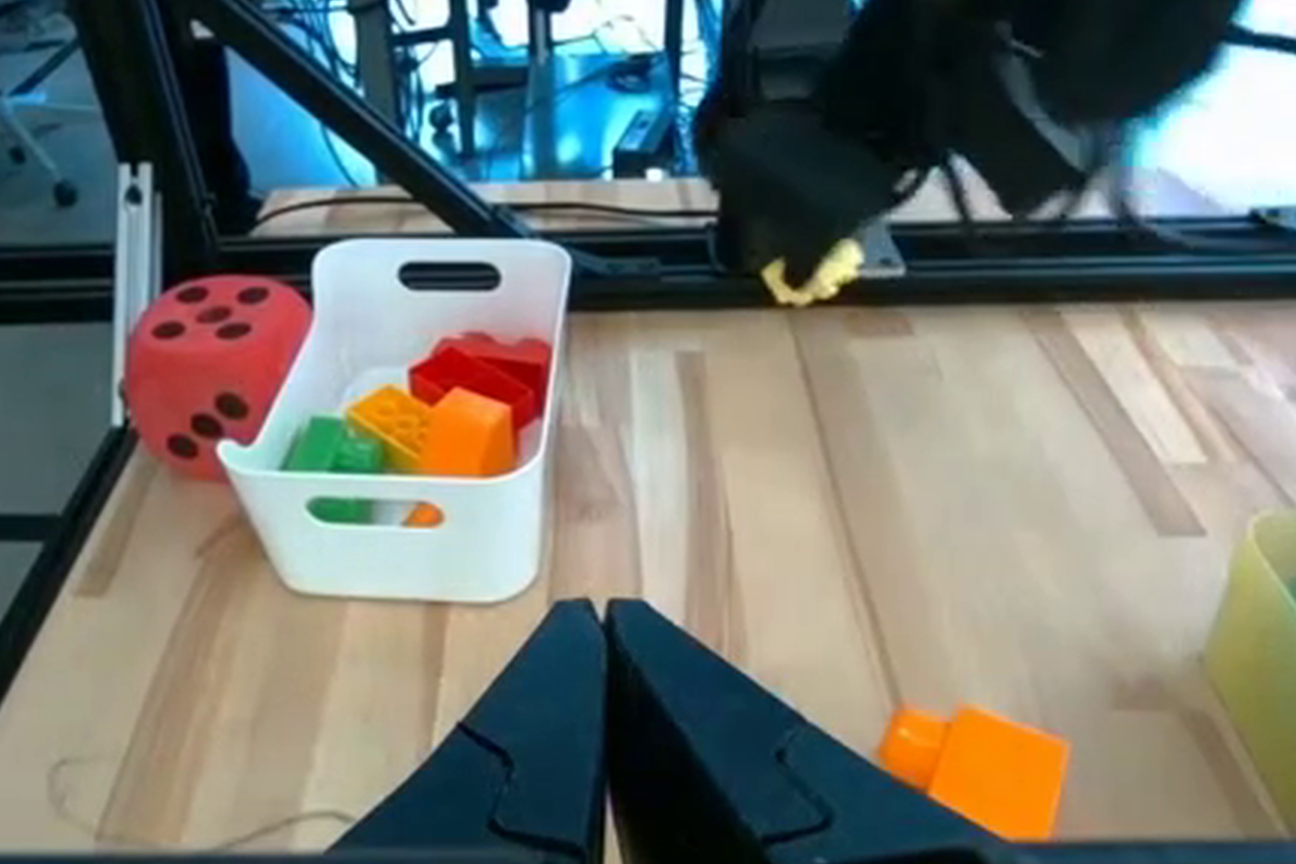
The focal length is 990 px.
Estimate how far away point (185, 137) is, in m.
0.566
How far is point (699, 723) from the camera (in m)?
0.076
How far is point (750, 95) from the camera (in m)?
0.504
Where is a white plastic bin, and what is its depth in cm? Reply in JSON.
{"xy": [472, 557], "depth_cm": 41.7}
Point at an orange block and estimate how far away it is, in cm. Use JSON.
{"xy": [983, 762], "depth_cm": 33.6}
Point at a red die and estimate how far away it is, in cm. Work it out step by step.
Pixel: (222, 330)
Opposite edges: (159, 454), (248, 276)
Apparent size = √((248 − 159)² + (454 − 276)²) = 199 px
True size ≈ 10.2 cm
Distance = focal length × true size / apparent size = 990 × 10.2 / 199 = 50.7 cm
